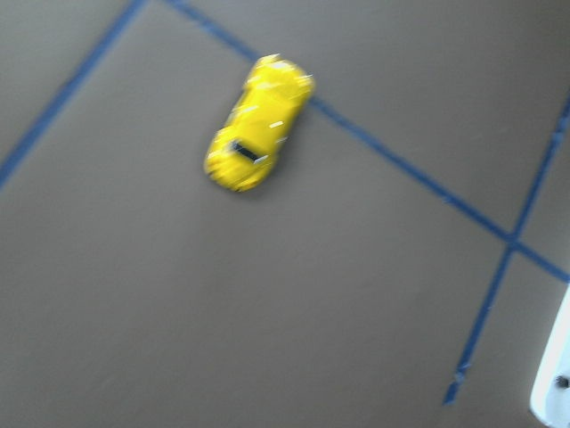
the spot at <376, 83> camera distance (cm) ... 37.3
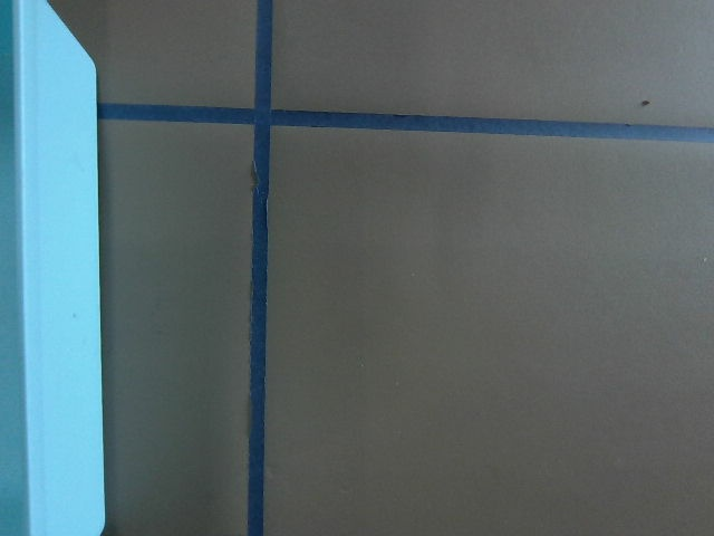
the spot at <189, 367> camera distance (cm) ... 32.8
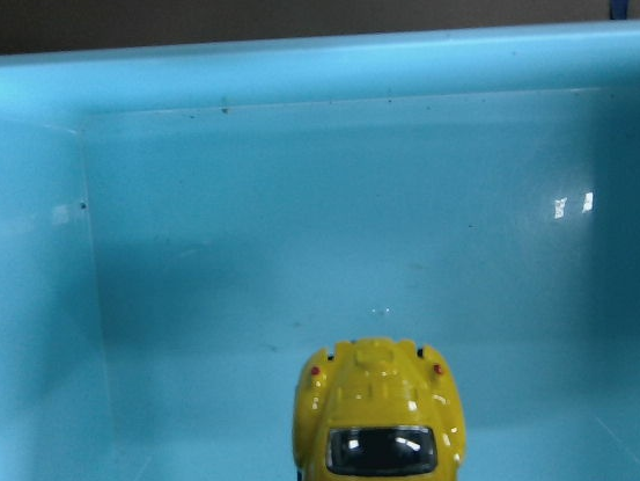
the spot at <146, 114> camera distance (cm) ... 27.2
